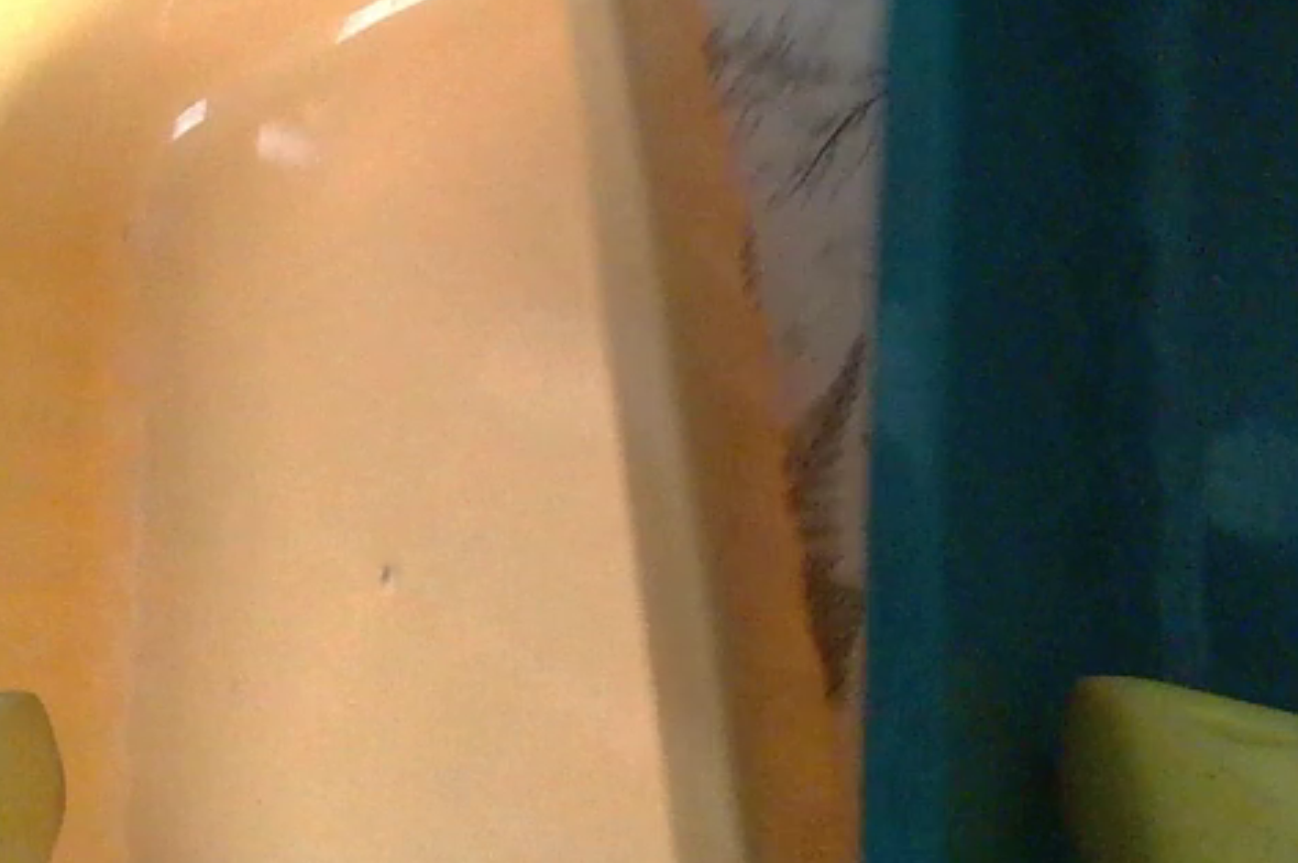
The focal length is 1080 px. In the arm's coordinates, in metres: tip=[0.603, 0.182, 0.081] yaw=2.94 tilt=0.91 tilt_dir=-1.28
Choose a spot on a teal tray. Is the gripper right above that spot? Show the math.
Teal tray: pixel (1115, 358)
Spot straight below the gripper: (792, 718)
Error right in the picture: about 0.047 m
Error up in the picture: about 0.039 m
Picture right, in the arm's axes = (cos(yaw), sin(yaw)) = (cos(2.94), sin(2.94)) = (-0.980, 0.200)
Picture up, in the arm's axes = (-sin(yaw), cos(yaw)) = (-0.200, -0.980)
Move = error right * picture right + error up * picture up = 0.047 * (-0.980, 0.200) + 0.039 * (-0.200, -0.980) = (-0.054, -0.029) m
New position = tip + move = (0.603, 0.182) + (-0.054, -0.029) = (0.549, 0.153) m
Length of the move = sqrt((-0.054)^2 + (-0.029)^2) = 0.061 m
Lined up (within 0.02 m)? 0.061 >= 0.02, so no
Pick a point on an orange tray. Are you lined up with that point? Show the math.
Orange tray: pixel (290, 441)
Spot straight below the gripper: (792, 718)
Error right in the picture: about -0.090 m
Error up in the picture: about 0.049 m
Picture right, in the arm's axes = (cos(yaw), sin(yaw)) = (cos(2.94), sin(2.94)) = (-0.980, 0.200)
Picture up, in the arm's axes = (-sin(yaw), cos(yaw)) = (-0.200, -0.980)
Move = error right * picture right + error up * picture up = -0.090 * (-0.980, 0.200) + 0.049 * (-0.200, -0.980) = (0.078, -0.066) m
New position = tip + move = (0.603, 0.182) + (0.078, -0.066) = (0.681, 0.116) m
Length of the move = sqrt(0.078^2 + (-0.066)^2) = 0.102 m
Lined up (within 0.02 m)? 0.102 >= 0.02, so no
